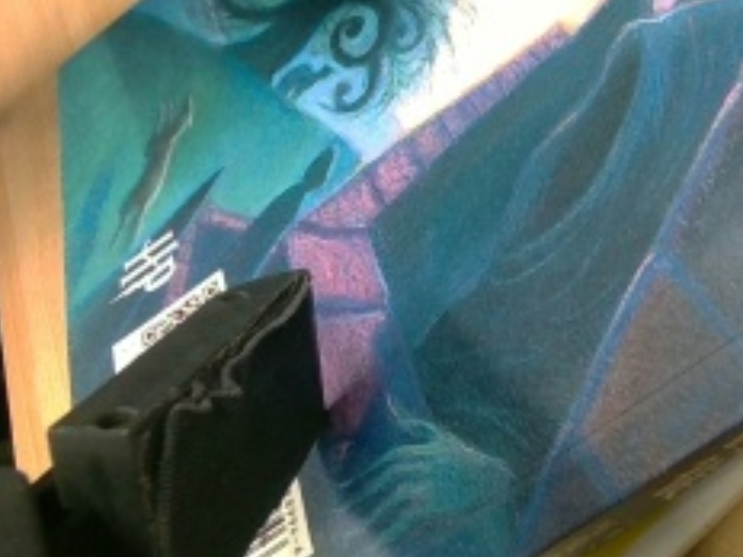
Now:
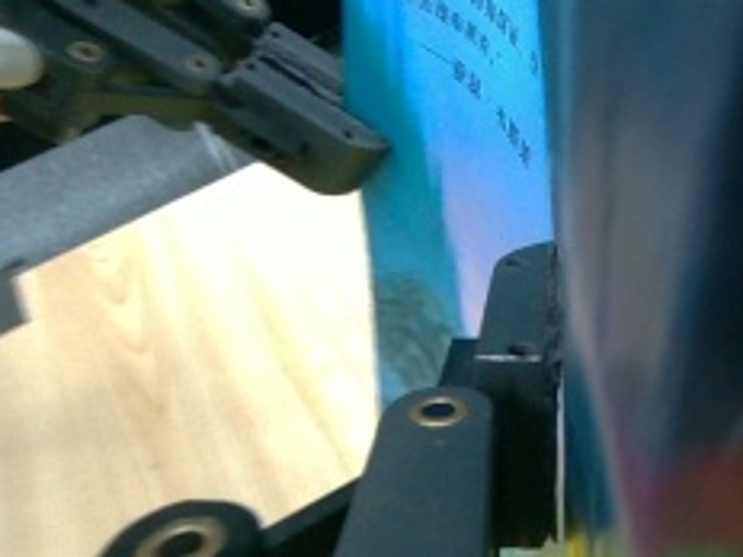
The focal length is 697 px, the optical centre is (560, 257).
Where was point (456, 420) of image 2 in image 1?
moved
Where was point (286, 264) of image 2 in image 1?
out of view
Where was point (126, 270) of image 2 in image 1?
out of view
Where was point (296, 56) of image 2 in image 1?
moved
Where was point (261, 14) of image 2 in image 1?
moved
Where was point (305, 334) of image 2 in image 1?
out of view
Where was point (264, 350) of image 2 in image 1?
out of view
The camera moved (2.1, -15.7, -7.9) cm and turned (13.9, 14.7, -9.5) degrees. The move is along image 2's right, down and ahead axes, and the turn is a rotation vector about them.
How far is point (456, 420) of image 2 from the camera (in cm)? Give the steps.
In image 1: it moved, so can't triangulate
Depth ≈ 7.4 cm
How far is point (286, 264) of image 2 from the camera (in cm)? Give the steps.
In image 1: out of view, so can't triangulate
Depth ≈ 37.0 cm
